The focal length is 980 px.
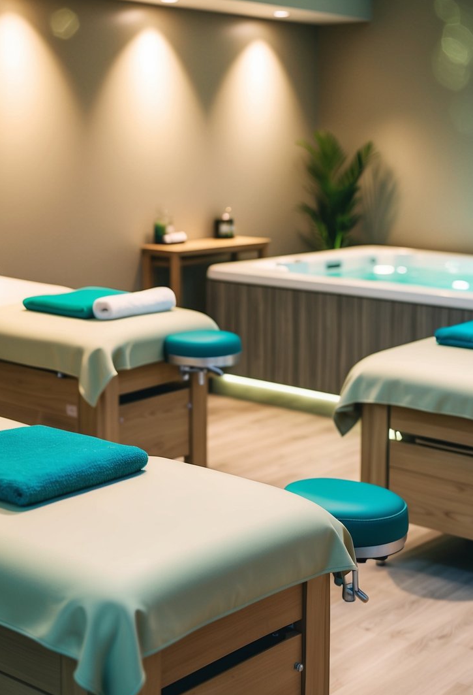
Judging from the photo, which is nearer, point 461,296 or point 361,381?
point 361,381

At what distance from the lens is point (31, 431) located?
6.80 feet

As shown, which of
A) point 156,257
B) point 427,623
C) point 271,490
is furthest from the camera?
point 156,257

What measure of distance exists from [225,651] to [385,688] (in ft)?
2.60

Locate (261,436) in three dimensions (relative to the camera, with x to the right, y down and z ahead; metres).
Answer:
(0.11, 0.38, 4.26)

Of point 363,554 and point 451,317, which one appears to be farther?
point 451,317

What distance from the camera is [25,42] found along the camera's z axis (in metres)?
4.28

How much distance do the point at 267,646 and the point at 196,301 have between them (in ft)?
12.0

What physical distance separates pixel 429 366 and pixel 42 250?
2.21m

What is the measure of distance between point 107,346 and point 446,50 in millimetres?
3240

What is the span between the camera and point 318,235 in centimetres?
598

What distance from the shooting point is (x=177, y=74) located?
16.3 ft

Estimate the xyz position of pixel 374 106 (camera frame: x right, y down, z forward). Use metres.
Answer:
(0.81, -1.41, 5.75)

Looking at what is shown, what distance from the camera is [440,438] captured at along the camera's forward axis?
2861mm

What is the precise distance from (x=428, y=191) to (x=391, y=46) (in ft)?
2.81

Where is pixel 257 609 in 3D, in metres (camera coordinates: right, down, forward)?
(0.04, 0.45, 1.68)

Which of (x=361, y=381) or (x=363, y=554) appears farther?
(x=361, y=381)

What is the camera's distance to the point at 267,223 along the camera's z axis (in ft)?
18.6

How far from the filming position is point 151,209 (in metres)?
4.95

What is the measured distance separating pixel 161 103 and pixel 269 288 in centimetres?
112

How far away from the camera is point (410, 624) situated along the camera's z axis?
2.60 meters

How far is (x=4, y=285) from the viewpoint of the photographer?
149 inches

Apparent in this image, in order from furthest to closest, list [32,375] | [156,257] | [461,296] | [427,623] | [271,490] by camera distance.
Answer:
[156,257] → [461,296] → [32,375] → [427,623] → [271,490]
